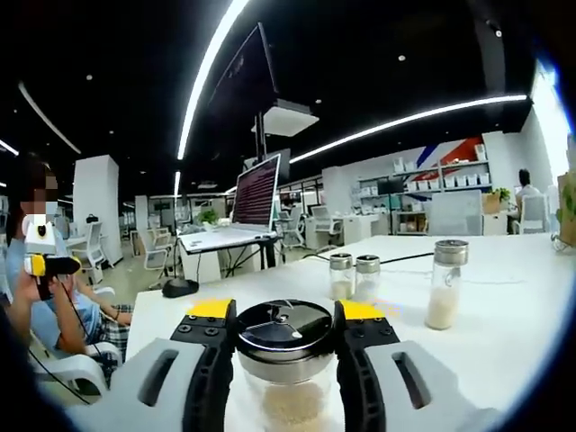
How far off is the point at column 337, row 238 from the point at column 292, row 213 in centimetres?
about 133 centimetres

Estimate the true distance between the point at column 183, row 110 and the point at column 280, row 132. Answer in centimetres.
about 192 centimetres

Estimate the distance from the camera to the point at column 229, row 199. Answer in centimetres.
about 520 centimetres

Now determine: the point at column 292, row 213 or the point at column 280, row 132, which is farther from the camera?
the point at column 280, row 132

camera to the point at column 337, row 238 distance pls
Answer in centimetres.
about 372 centimetres

depth check: the point at column 326, row 337 beyond the point at column 183, row 110? Yes or no?
no

How far does the camera sit from the point at column 323, row 313 in centimetres?
about 9 centimetres

